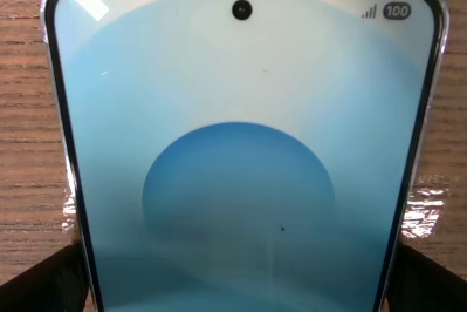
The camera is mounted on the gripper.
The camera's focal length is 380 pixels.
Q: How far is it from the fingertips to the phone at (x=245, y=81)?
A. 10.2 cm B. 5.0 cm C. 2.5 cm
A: B.
